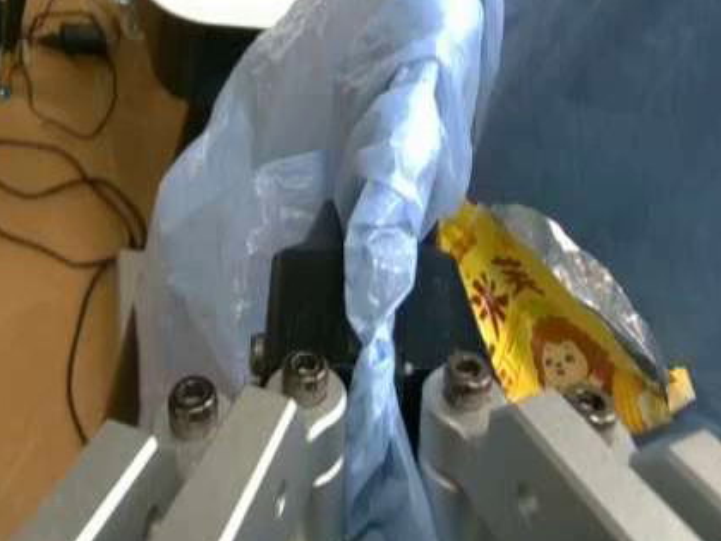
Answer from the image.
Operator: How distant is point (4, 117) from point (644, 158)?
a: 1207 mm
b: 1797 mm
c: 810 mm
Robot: a: 1207 mm
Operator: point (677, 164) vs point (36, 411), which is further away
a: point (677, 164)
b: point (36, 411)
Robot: b: point (36, 411)
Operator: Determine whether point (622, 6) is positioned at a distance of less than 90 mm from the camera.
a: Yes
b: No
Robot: b: No
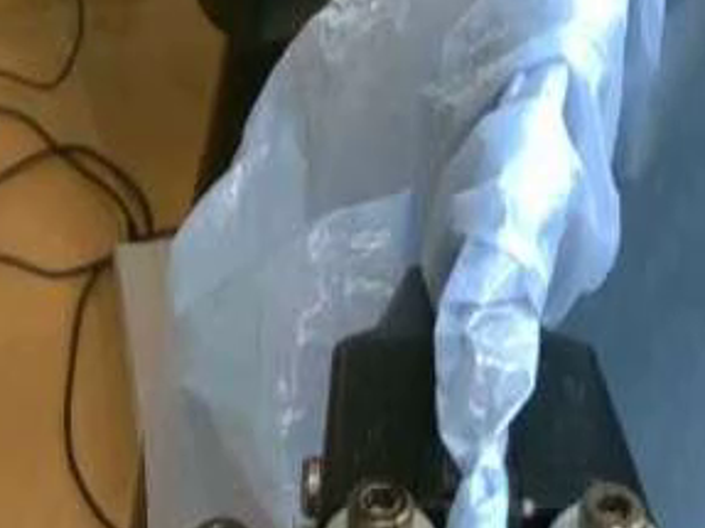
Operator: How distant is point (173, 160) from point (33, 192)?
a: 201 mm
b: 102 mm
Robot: a: 201 mm
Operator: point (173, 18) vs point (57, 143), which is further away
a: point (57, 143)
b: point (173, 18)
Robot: b: point (173, 18)
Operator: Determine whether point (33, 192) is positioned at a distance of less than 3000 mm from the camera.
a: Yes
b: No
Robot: a: Yes
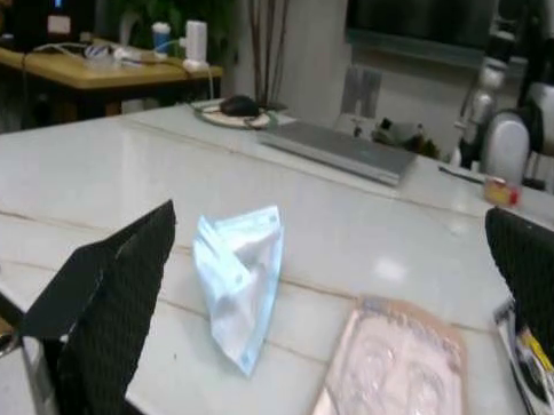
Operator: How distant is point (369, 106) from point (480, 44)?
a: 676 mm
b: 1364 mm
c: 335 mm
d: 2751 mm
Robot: a: 676 mm
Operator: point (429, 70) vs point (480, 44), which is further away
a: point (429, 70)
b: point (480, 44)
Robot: a: point (429, 70)
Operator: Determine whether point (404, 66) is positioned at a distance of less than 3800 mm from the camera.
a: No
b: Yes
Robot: b: Yes
